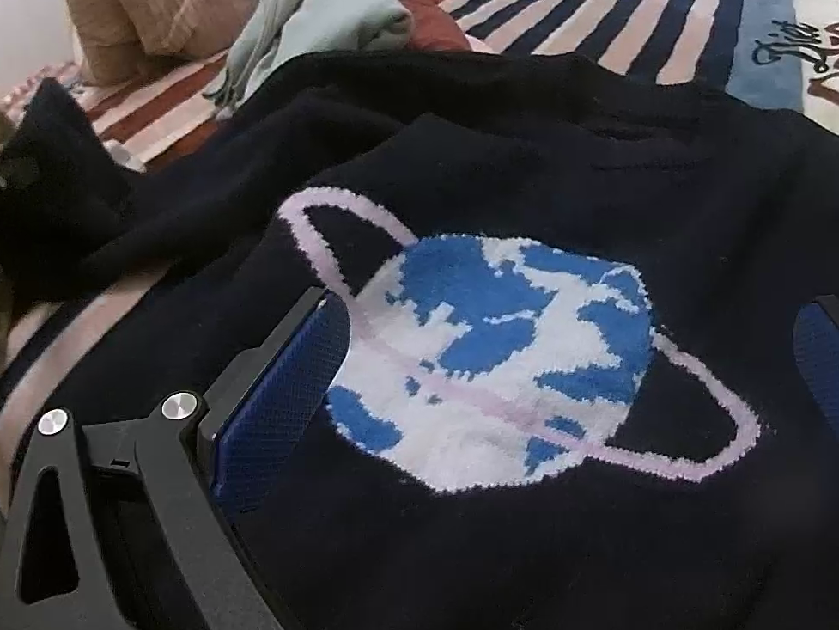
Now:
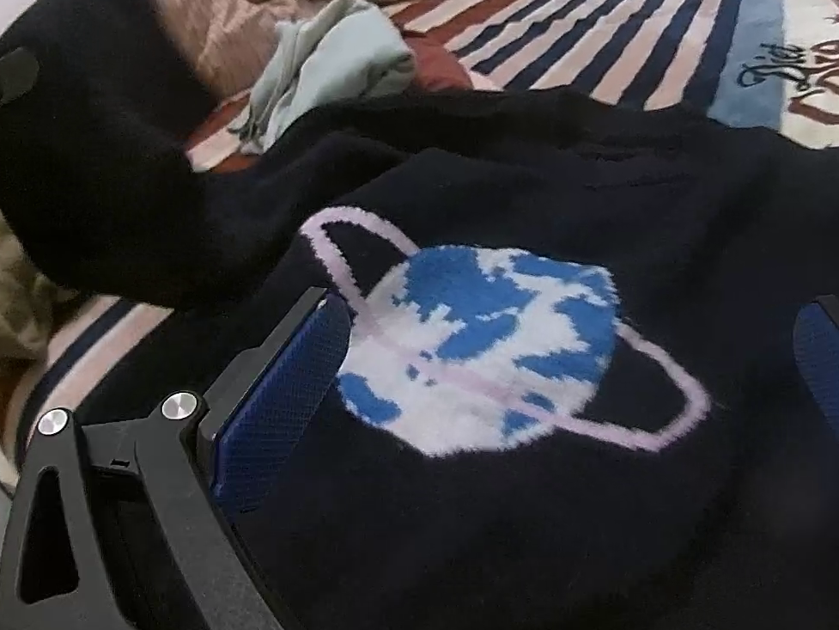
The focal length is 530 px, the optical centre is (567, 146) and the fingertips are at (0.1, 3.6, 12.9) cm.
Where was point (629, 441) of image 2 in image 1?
[669, 471]
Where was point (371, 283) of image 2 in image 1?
[362, 278]
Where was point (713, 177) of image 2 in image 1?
[734, 163]
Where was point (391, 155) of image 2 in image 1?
[381, 125]
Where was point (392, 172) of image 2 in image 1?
[383, 146]
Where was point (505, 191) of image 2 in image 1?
[508, 173]
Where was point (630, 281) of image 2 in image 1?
[660, 281]
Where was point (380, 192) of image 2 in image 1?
[371, 171]
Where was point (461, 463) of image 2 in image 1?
[477, 500]
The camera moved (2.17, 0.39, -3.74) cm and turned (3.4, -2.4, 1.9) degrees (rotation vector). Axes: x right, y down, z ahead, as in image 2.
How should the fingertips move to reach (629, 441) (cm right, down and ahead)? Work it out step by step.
In image 1: (669, 471)
Lens distortion: too large to triangulate
Depth by eye ~ 18.5 cm
Right of the camera ~ 2.4 cm
Down from the camera ~ 11.6 cm
From the fingertips = (right, down, depth) - fingertips = (2.4, 11.6, 18.5) - (0.1, 3.6, 12.9) = (2.3, 8.0, 5.6) cm
Between the fingers? no
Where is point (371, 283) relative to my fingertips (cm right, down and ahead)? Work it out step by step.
In image 1: (362, 278)
Lens distortion: significant, but it mostly cancels in the depth
Without the rotation = (362, 278) rotated by (-3.4, 2.4, -1.9) degrees = (389, 316)
Parallax in y = 316 - 283 = 33 px
Pixels from centre = 316 - 146 = 170 px
Depth = (focal length * move down - pixels from centre * move ahead) / parallax = (530 * 0.39 - 170 * (-3.74)) / 33 = (206.7 - (-635.8)) / 33 = 842.5 / 33 = 25.5 cm
Right of the camera ~ -10.1 cm
Down from the camera ~ 7.1 cm
From the fingertips = (right, down, depth) - fingertips = (-10.1, 7.1, 25.5) - (0.1, 3.6, 12.9) = (-10.2, 3.5, 12.6) cm
Between the fingers? no
